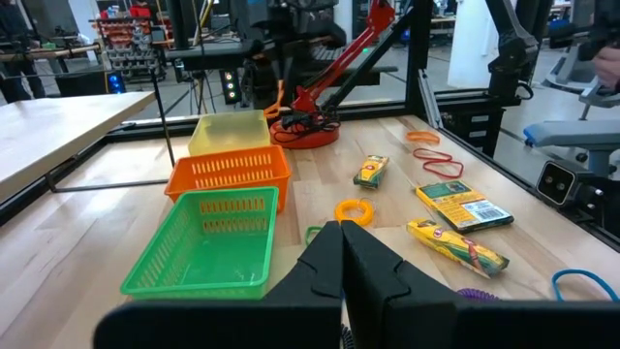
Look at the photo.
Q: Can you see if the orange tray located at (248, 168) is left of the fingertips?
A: Yes.
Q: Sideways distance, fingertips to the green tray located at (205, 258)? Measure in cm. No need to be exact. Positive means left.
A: +13
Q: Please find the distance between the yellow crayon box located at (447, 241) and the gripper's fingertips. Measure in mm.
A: 245
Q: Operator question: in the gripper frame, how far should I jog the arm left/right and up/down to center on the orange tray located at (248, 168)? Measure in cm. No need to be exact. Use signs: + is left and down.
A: (+11, +9)
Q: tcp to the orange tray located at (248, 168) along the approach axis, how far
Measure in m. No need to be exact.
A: 0.36
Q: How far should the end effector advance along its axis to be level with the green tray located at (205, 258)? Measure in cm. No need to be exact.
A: 20
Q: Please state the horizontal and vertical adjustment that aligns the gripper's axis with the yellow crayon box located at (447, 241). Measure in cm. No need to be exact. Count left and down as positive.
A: (-12, +11)
